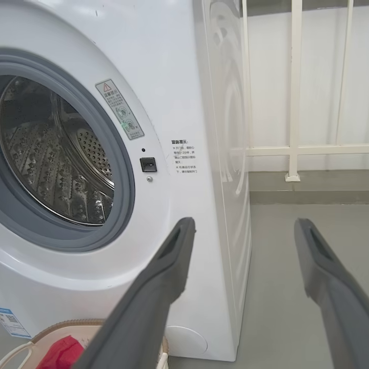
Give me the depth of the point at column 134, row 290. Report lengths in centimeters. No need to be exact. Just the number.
7
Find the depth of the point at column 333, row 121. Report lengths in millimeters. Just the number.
1056
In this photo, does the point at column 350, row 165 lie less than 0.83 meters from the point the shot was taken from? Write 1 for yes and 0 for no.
0
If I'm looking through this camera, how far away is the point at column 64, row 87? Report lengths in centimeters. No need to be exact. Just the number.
37
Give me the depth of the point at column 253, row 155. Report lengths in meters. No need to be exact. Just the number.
1.26
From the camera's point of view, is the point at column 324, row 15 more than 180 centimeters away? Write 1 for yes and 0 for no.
0
